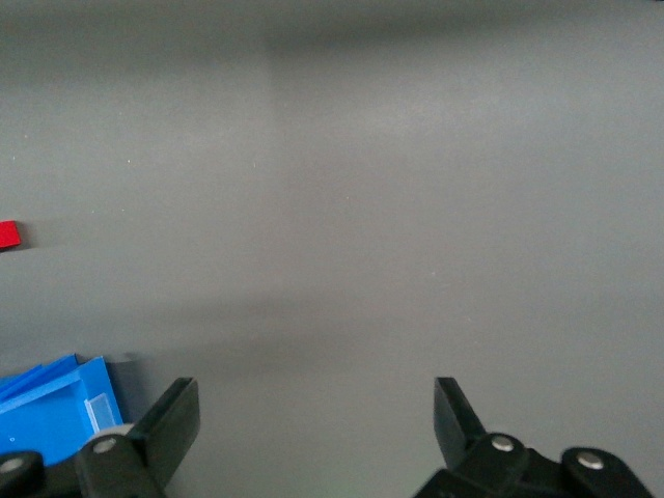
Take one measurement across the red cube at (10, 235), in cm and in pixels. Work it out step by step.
Actual span ≈ 3.9 cm
Edges: (10, 220), (10, 247)
Span in the image = 247 - 220 = 27 px
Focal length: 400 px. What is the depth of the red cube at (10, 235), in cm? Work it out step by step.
Distance = focal length · actual span / span in the image = 400 · 3.9 / 27 = 57.8 cm
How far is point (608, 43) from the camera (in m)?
0.506
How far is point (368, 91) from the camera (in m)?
0.529
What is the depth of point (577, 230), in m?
0.549
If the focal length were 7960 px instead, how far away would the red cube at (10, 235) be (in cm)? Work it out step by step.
Distance = focal length · actual span / span in the image = 7960 · 3.9 / 27 = 1149.8 cm
